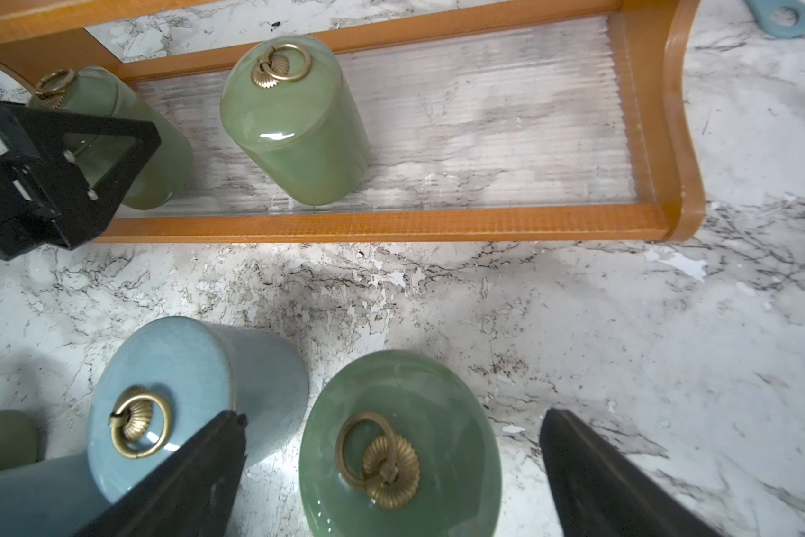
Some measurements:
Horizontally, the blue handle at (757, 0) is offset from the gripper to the right.
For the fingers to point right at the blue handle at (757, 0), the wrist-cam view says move up.
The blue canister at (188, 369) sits 0.099 metres from the gripper's fingertips.
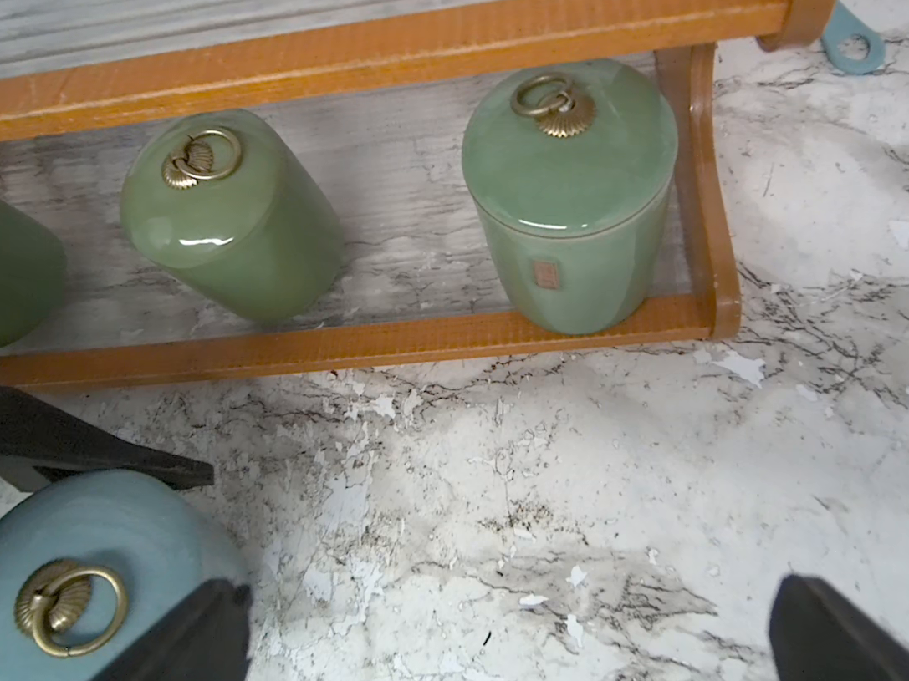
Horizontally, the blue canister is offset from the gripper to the left.
